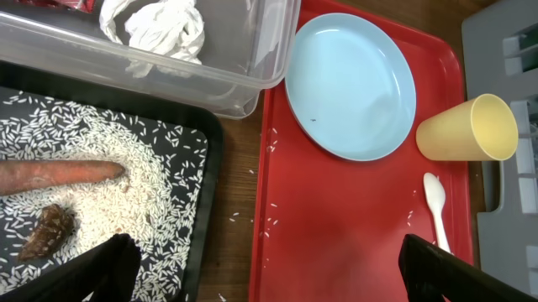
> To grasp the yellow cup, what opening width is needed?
2.7 in.
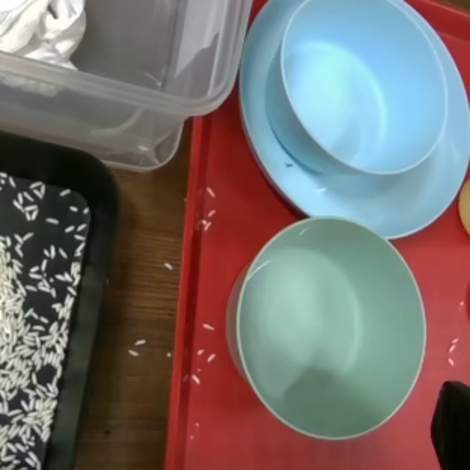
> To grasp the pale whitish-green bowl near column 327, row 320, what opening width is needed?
4.5 in.
